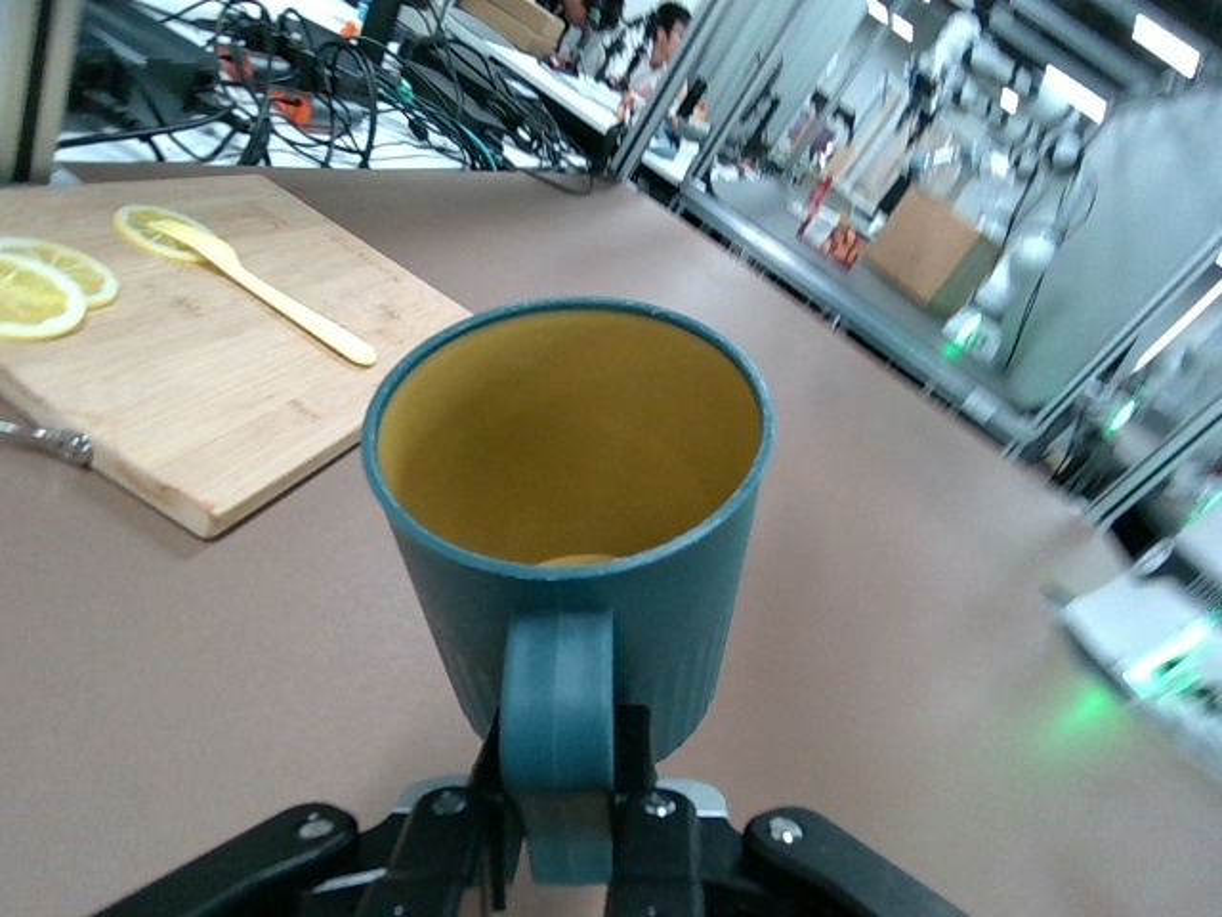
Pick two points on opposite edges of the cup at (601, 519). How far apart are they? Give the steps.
Real span ≈ 10.7 cm
Opposite edges: (515, 306), (688, 735)
Span in pixels = √((688 - 515)² + (735 - 306)²) = 463 px
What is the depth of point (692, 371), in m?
0.169
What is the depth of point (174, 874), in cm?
9.8
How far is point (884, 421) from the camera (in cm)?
109.5
